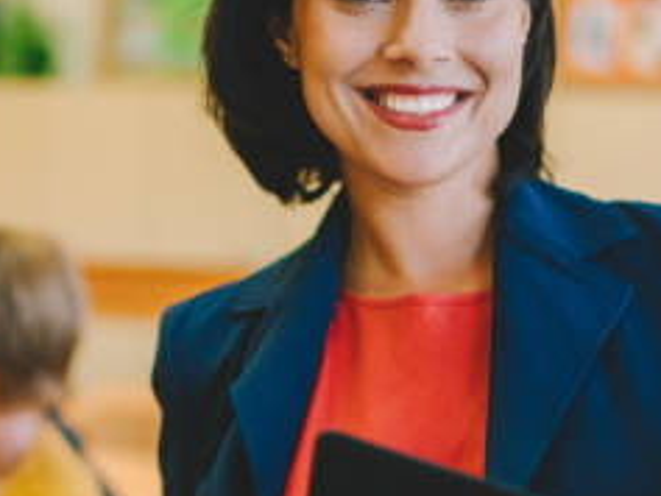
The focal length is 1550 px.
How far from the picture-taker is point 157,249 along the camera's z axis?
511cm

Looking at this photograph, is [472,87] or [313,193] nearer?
[472,87]

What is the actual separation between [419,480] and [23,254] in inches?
49.4

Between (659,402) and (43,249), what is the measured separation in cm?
122

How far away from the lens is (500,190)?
109cm

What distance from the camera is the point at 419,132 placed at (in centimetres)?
104

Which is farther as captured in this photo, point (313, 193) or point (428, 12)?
point (313, 193)

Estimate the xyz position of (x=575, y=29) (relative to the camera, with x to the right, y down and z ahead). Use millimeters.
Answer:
(738, -661, 4887)

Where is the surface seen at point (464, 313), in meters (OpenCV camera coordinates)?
(0.09, 0.04, 1.06)

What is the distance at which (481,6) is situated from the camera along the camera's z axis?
1.05 m

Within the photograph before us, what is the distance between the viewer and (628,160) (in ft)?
15.4

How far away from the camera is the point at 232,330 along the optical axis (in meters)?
1.12

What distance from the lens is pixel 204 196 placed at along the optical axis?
5.07 meters

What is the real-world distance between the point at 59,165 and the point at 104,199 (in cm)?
19

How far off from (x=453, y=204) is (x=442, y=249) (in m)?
0.03

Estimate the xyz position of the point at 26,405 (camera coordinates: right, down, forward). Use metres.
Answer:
(-0.38, 0.20, 1.92)

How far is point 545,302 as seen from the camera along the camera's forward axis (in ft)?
3.28

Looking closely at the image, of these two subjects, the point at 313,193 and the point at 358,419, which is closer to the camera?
the point at 358,419

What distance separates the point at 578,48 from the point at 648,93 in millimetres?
269

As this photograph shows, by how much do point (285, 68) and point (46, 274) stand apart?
2.90ft

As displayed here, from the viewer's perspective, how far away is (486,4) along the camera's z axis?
3.44 ft
